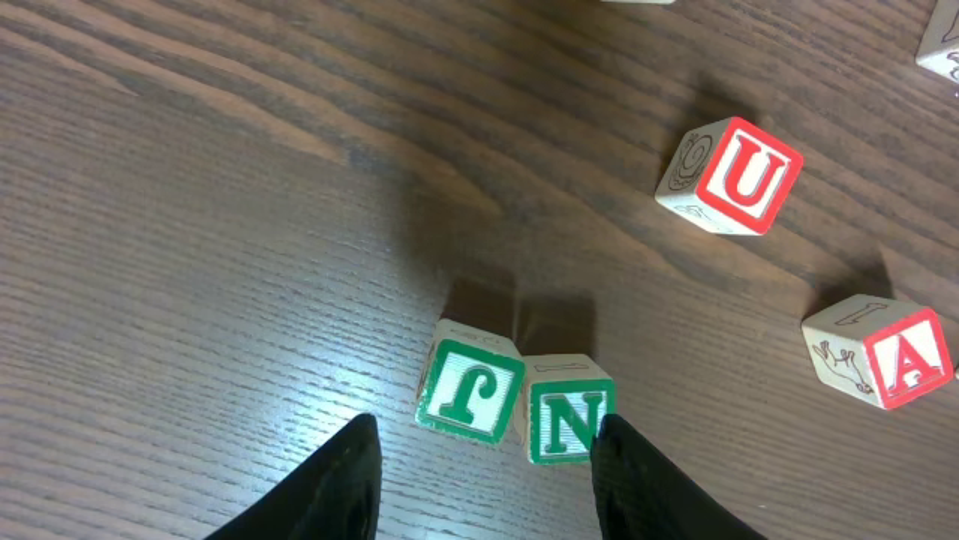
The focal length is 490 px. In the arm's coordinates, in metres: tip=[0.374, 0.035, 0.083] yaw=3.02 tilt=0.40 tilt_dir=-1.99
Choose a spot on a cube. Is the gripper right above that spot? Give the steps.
Cube: at (474, 369)
Going straight down, the gripper lands at: (455, 362)
Error right in the picture: about 0.006 m
Error up in the picture: about -0.003 m
Picture right, in the arm's axes = (cos(yaw), sin(yaw)) = (cos(3.02), sin(3.02)) = (-0.993, 0.121)
Picture up, in the arm's axes = (-sin(yaw), cos(yaw)) = (-0.121, -0.993)
Move = error right * picture right + error up * picture up = 0.006 * (-0.993, 0.121) + (-0.003) * (-0.121, -0.993) = (-0.006, 0.004) m
Target = tip + move = (0.374, 0.035) + (-0.006, 0.004) = (0.368, 0.039) m
Length of the move = sqrt((-0.006)^2 + 0.004^2) = 0.007 m
Lined up (within 0.02 m)? 0.007 < 0.02, so yes
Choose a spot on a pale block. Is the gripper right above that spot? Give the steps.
Pale block: at (934, 51)
Going straight down, the gripper lands at: (455, 362)
Error right in the picture: about 0.187 m
Error up in the picture: about 0.113 m
Picture right, in the arm's axes = (cos(yaw), sin(yaw)) = (cos(3.02), sin(3.02)) = (-0.993, 0.121)
Picture up, in the arm's axes = (-sin(yaw), cos(yaw)) = (-0.121, -0.993)
Move = error right * picture right + error up * picture up = 0.187 * (-0.993, 0.121) + 0.113 * (-0.121, -0.993) = (-0.199, -0.090) m
Target = tip + move = (0.374, 0.035) + (-0.199, -0.090) = (0.175, -0.055) m
Length of the move = sqrt((-0.199)^2 + (-0.090)^2) = 0.218 m
Lined up (within 0.02 m)? 0.218 >= 0.02, so no
